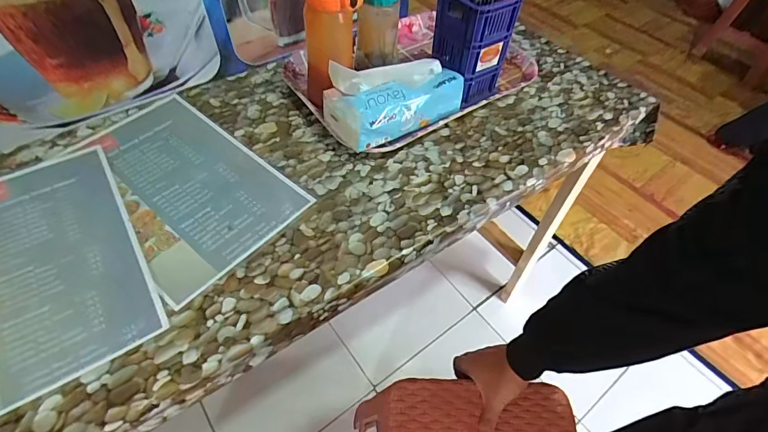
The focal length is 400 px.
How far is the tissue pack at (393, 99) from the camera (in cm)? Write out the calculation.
Endpoints: (323, 107), (461, 102)
Actual span ≈ 21.2 cm
Span in the image = √((461 - 323)² + (107 - 102)²) = 138 px
Depth = focal length · actual span / span in the image = 400 · 21.2 / 138 = 61.4 cm
